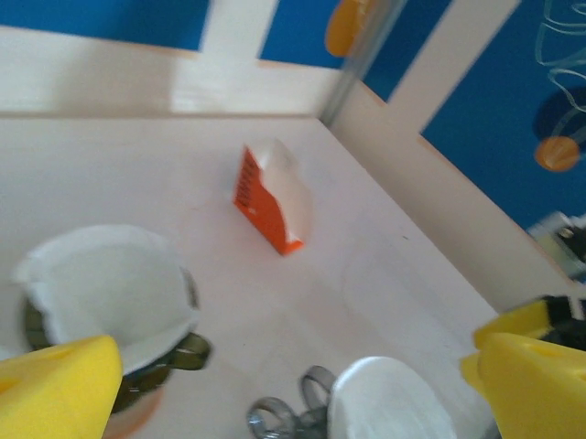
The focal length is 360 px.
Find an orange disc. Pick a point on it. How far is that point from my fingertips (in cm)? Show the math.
Where the fingertips would meet: pixel (299, 353), depth ≈ 9.4 cm
Orange disc: pixel (558, 153), depth ≈ 62.1 cm
Forward = object depth - fingertip depth = 62.1 - 9.4 = 52.7 cm
Right of the fingertips ≈ 46.2 cm
Down from the fingertips ≈ -15.0 cm
Total distance = sqrt(forward^2 + right^2 + down^2) = sqrt(52.7^2 + 46.2^2 + (-15.0)^2) = 71.7 cm
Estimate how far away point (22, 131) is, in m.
0.518
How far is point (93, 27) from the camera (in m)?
0.520
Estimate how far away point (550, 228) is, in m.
0.230
